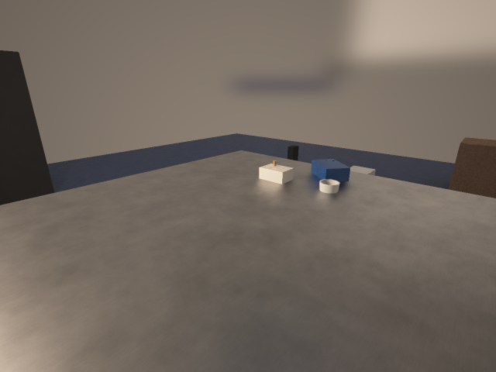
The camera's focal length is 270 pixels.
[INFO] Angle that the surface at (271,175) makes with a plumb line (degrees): 0
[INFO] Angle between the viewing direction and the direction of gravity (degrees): 71
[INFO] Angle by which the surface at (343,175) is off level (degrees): 90
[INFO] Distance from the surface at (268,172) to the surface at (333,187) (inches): 6.7
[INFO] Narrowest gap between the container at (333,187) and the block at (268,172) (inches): 3.4
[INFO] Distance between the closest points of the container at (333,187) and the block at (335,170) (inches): 1.4
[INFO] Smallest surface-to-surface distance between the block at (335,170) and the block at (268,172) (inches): 2.9
